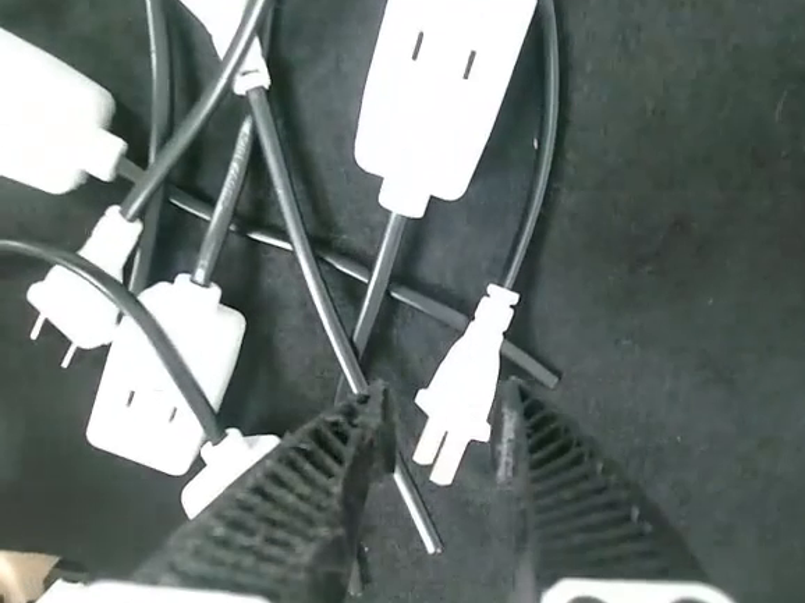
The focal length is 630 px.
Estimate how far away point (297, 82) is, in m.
0.16
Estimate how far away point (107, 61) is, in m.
0.16
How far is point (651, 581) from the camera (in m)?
0.08
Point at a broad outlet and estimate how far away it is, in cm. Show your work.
Location: (439, 88)
Edges: (368, 76), (497, 111)
Apparent size = √((497 − 368)² + (111 − 76)²) = 134 px
True size ≈ 2.9 cm
Depth = focal length × true size ÷ apparent size = 630 × 2.9 ÷ 134 = 13.6 cm
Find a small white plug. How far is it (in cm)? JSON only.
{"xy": [467, 387], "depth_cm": 16.1}
